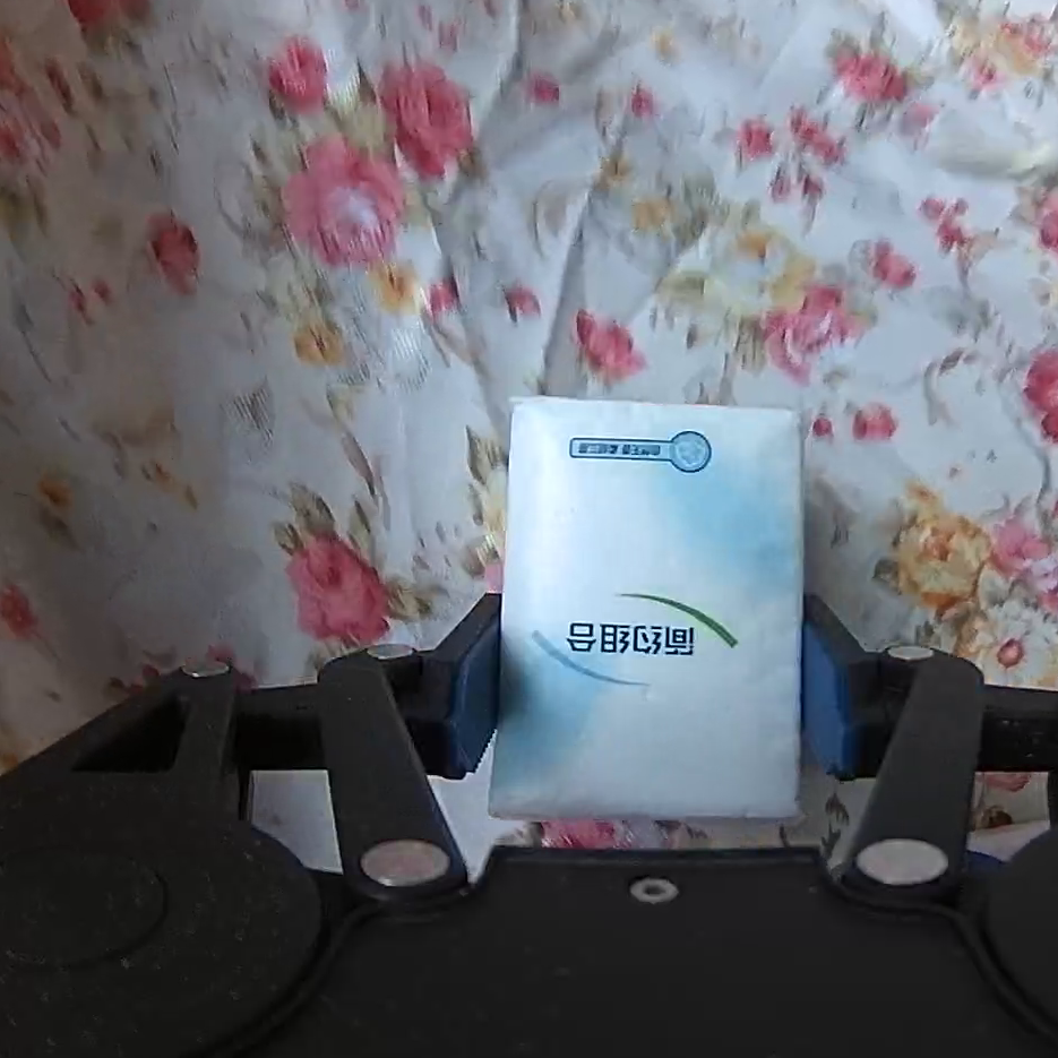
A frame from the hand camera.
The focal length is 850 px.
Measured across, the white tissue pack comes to 44 mm.
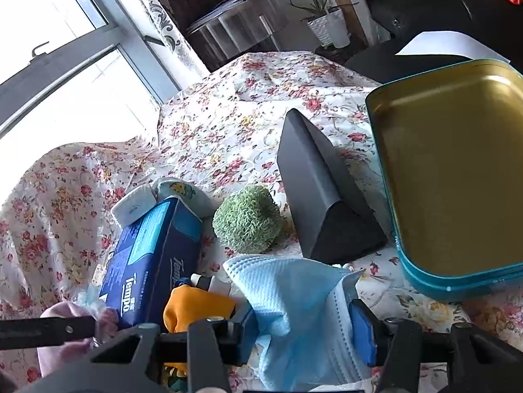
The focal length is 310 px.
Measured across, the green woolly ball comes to 55 mm.
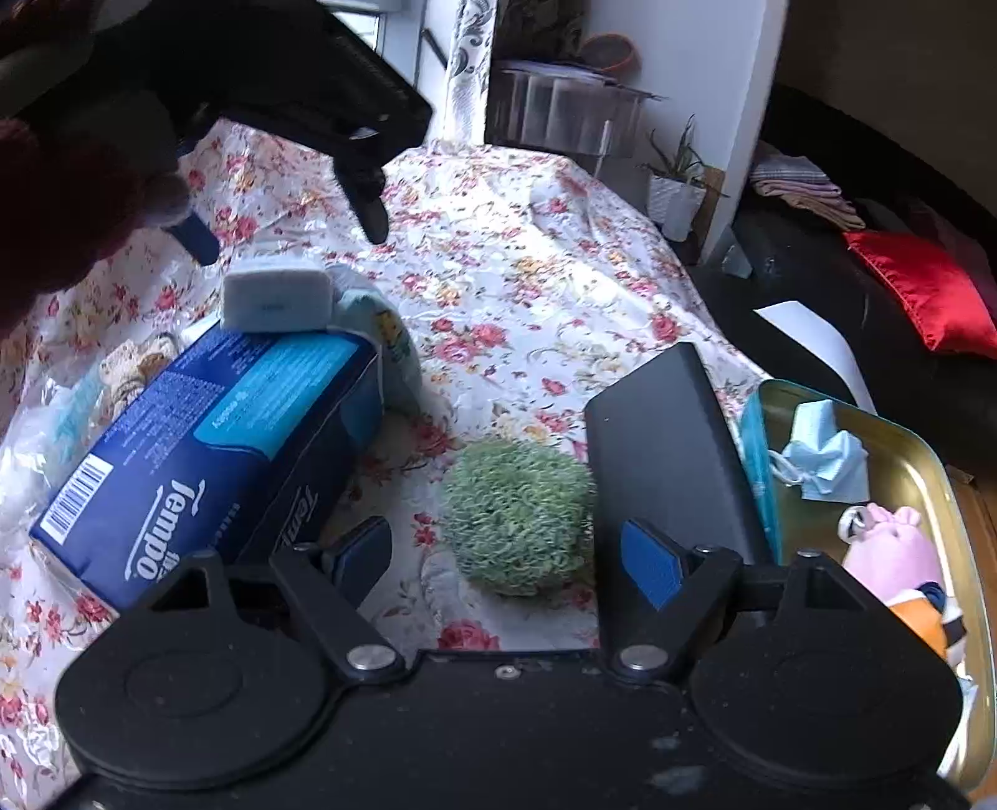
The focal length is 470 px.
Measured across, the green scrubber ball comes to 50 mm.
